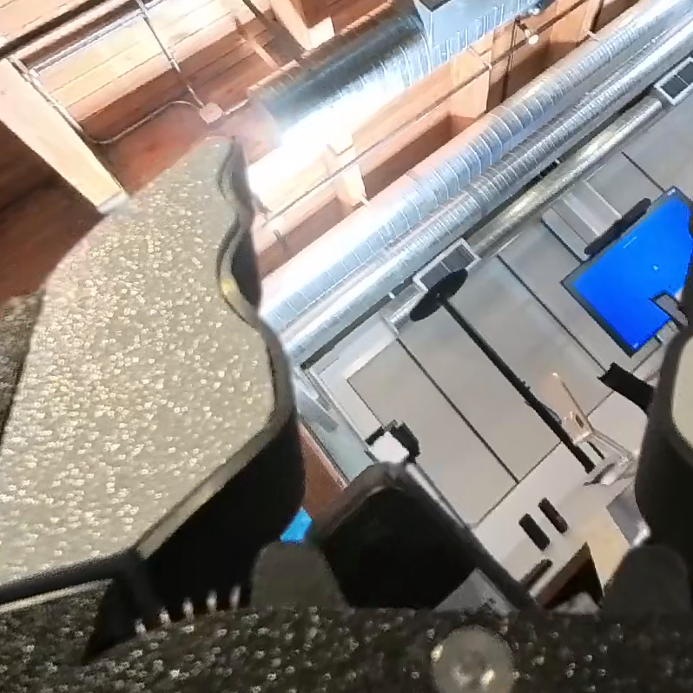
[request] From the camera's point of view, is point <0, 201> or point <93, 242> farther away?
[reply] Point <0, 201>
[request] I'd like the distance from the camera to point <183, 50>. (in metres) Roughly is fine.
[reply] 3.4 m
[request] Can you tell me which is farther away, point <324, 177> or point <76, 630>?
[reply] Point <324, 177>
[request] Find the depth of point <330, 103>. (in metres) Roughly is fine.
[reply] 3.0 m
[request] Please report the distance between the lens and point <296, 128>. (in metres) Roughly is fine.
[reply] 3.0 m
